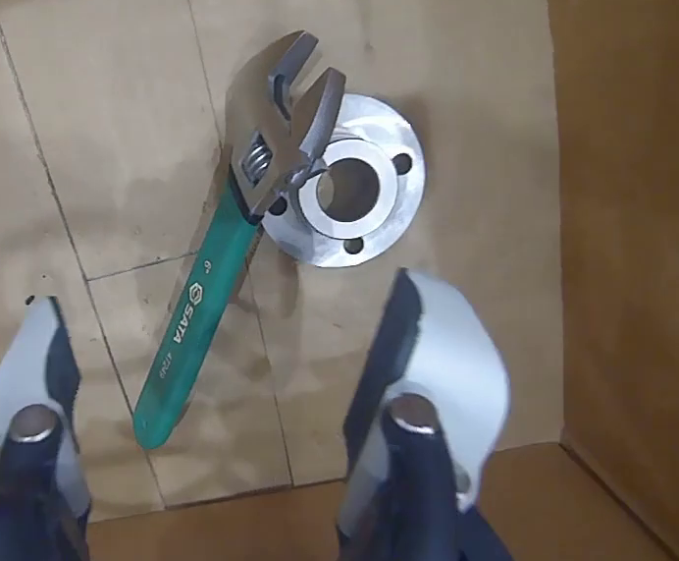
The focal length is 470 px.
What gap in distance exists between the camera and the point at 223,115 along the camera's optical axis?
0.499 feet

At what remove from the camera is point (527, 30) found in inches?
6.40

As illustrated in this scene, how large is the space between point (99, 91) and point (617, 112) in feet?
0.512

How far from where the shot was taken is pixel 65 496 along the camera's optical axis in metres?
0.071

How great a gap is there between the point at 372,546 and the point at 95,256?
0.138 meters

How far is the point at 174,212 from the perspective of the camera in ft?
0.519

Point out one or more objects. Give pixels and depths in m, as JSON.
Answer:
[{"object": "metal flange", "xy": [367, 181], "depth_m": 0.147}, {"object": "green wrench", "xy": [194, 300], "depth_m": 0.151}]

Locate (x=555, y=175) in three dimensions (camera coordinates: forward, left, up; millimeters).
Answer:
(179, -73, 36)

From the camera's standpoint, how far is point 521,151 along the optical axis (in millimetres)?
174

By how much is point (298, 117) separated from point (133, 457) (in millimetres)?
151

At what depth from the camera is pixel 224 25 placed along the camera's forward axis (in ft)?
0.474

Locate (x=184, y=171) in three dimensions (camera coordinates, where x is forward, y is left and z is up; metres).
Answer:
(0.155, 0.053, 0.038)

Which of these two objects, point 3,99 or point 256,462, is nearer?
point 3,99

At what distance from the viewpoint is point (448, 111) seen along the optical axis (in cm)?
16.5

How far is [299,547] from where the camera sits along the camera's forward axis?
175 mm

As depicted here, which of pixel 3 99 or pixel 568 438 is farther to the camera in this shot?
pixel 568 438

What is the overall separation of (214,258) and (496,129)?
0.340 feet

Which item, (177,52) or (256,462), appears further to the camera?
(256,462)
